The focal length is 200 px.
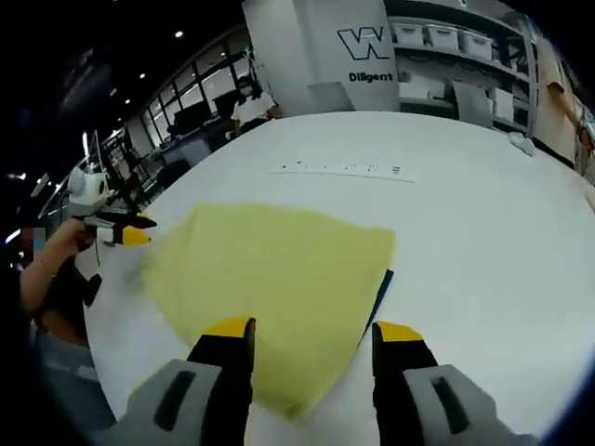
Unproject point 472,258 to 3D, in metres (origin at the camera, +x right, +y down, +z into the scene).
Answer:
(0.185, 0.029, 0.161)

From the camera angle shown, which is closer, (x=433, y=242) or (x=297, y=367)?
(x=297, y=367)

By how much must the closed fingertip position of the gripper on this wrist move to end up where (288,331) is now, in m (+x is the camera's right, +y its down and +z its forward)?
(-0.029, 0.033, 0.032)

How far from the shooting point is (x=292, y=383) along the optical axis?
0.12 m

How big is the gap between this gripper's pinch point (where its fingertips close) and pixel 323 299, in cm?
4.6

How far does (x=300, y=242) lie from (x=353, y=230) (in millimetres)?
63

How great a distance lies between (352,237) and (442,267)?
106mm

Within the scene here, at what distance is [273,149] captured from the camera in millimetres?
532

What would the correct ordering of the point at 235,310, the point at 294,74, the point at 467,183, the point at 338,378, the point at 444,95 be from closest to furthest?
the point at 338,378
the point at 235,310
the point at 467,183
the point at 444,95
the point at 294,74

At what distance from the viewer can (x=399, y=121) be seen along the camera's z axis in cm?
56.2

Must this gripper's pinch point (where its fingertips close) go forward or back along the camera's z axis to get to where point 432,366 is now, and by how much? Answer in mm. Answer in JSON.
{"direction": "back", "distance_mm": 73}

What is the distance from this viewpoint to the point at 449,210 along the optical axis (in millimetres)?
221

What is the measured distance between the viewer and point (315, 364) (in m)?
0.13

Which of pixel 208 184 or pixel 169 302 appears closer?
pixel 169 302

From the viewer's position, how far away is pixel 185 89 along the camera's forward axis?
9.727 ft

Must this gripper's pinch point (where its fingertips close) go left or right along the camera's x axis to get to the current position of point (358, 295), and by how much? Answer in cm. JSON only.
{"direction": "right", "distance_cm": 3.3}

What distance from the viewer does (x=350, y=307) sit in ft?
0.52

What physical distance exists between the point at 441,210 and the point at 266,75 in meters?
2.62

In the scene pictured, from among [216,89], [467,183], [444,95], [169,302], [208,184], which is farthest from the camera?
[216,89]

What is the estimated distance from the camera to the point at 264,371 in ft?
0.44

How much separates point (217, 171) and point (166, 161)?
251.7 cm

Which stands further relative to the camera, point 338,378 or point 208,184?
point 208,184

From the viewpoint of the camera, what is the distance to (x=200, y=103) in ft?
6.86

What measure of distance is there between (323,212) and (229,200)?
202 millimetres

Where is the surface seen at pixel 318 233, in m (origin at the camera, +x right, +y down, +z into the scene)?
(0.013, 0.001, 0.234)

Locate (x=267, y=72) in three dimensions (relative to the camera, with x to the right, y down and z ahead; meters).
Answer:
(-0.511, -2.021, 1.807)

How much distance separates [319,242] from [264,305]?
91 millimetres
